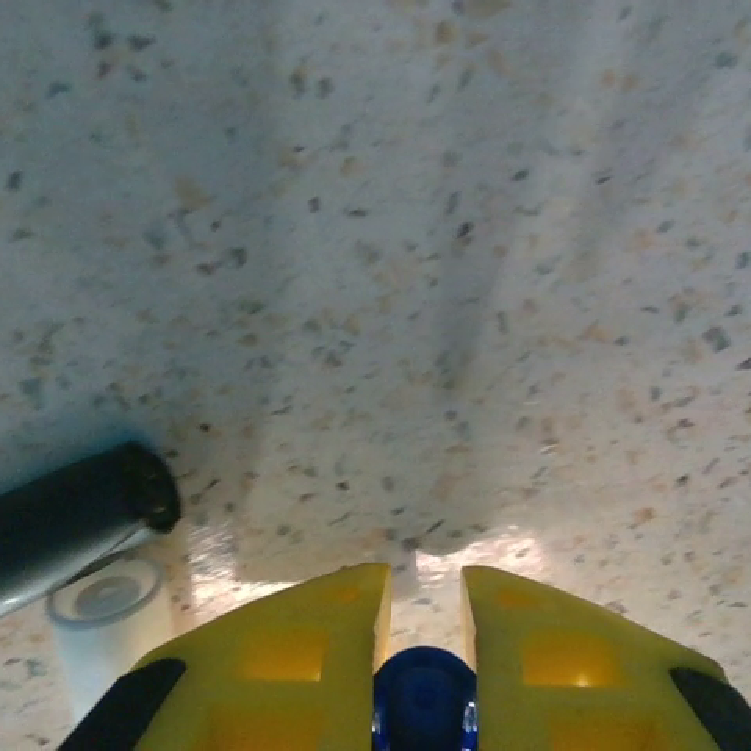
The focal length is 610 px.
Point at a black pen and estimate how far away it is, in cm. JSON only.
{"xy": [25, 540], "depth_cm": 7.5}
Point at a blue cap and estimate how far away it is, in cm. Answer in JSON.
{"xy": [424, 701], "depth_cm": 7.8}
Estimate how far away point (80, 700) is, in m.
0.085
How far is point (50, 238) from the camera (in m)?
0.076
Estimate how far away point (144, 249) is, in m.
0.078
